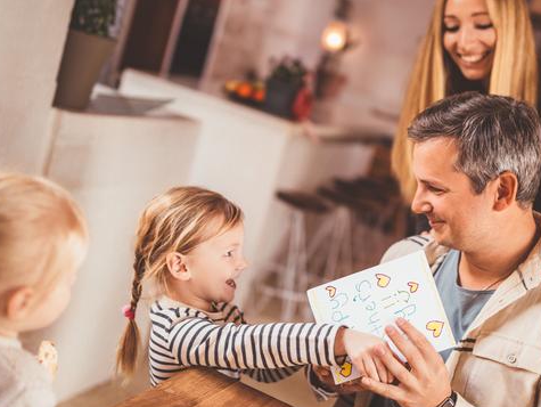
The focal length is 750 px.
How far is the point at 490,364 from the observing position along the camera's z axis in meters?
1.57

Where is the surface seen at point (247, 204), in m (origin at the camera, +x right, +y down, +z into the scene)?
(-0.14, 0.01, 4.69)

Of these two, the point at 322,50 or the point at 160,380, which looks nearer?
the point at 160,380

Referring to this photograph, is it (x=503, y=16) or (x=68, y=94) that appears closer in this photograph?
(x=503, y=16)

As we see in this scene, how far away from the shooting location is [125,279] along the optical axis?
3391 mm

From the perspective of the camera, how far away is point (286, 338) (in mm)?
1399

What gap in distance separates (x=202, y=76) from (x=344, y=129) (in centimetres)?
238

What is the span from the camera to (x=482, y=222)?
158 cm

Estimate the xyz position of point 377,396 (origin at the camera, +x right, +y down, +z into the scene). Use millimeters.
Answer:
(267, 480, 1865)

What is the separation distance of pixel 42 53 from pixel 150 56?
6046mm

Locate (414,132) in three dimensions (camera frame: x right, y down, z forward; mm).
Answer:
(305, -150, 1608)

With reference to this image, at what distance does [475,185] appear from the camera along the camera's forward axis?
154cm

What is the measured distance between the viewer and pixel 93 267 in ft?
10.1

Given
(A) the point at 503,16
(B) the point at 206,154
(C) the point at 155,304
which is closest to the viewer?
(C) the point at 155,304

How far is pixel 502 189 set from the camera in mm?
1553

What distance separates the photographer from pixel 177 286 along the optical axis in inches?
64.7

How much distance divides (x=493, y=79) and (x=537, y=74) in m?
0.18

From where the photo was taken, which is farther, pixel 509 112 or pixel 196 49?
pixel 196 49

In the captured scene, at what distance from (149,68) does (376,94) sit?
2.69m

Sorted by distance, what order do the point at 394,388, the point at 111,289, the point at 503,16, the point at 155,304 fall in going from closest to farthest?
the point at 394,388, the point at 155,304, the point at 503,16, the point at 111,289

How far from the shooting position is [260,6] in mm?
8117

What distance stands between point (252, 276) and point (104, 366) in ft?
5.20

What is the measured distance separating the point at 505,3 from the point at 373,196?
3.86 m
